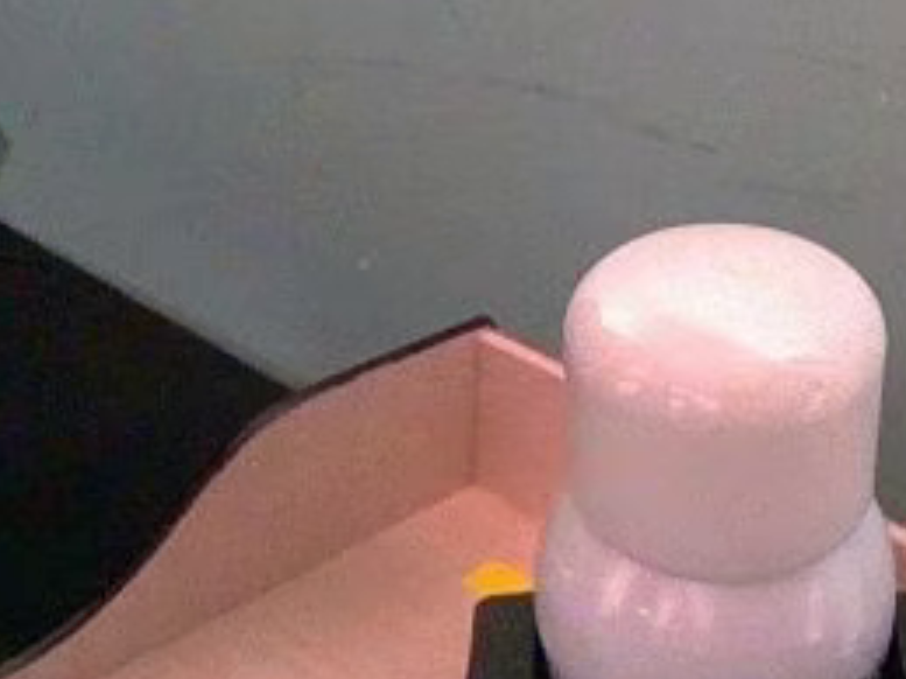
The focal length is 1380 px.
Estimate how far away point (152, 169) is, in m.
0.69
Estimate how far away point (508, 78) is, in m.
0.51
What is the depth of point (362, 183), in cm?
58.7
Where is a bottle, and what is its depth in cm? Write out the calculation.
Position in the image: (715, 582)
Edge pixels: (535, 587), (892, 572)
Size in the image = sqrt((892 - 535)^2 + (587 - 572)^2) = 357 px
Actual size ≈ 3.8 cm
Depth = focal length * actual size / size in the image = 1380 * 3.8 / 357 = 14.7 cm
